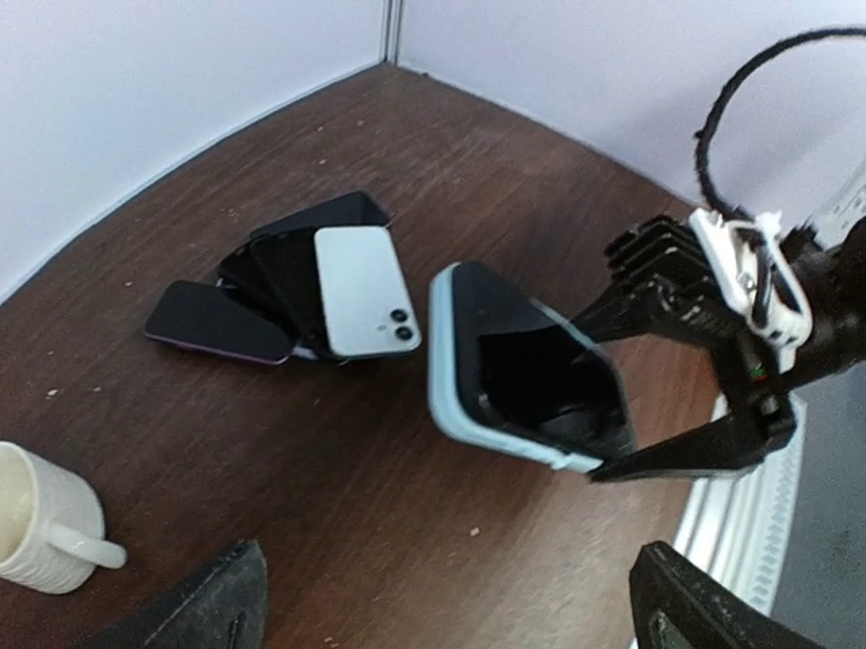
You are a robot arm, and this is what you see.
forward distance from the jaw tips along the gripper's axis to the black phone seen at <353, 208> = 431 mm
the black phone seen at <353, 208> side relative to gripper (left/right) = left
